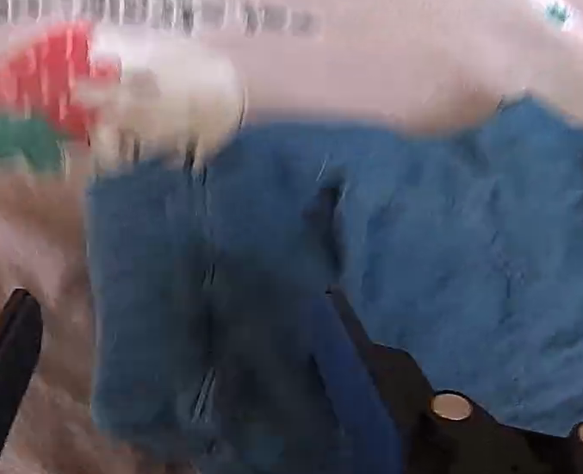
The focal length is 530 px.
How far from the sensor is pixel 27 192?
7.81 inches

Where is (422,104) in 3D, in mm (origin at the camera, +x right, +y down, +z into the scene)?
(86, -81, 326)

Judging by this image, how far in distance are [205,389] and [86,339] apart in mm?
60

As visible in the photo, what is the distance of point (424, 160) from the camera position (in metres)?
0.231

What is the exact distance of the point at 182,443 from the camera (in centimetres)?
14.1

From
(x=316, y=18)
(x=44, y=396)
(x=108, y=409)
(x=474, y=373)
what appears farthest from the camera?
(x=316, y=18)

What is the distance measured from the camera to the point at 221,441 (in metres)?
0.143

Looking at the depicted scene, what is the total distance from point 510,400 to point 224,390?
0.415 ft

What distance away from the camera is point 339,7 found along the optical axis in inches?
14.41

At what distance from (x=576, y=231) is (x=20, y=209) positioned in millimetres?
275

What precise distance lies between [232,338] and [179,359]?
0.017 m

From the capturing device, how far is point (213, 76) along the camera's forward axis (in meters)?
0.285

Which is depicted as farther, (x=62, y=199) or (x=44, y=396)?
(x=62, y=199)

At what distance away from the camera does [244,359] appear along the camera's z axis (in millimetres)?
152

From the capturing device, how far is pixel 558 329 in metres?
0.227

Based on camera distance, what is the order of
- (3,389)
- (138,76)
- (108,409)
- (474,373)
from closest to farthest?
(3,389), (108,409), (474,373), (138,76)

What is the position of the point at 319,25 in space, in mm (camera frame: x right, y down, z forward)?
(23, -143, 344)

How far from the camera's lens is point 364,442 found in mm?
88

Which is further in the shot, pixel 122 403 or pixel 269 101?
pixel 269 101

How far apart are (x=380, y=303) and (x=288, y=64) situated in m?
0.173

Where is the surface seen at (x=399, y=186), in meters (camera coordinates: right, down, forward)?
(0.045, -0.020, 0.217)

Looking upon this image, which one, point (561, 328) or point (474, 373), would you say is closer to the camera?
point (474, 373)

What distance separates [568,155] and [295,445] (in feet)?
0.810
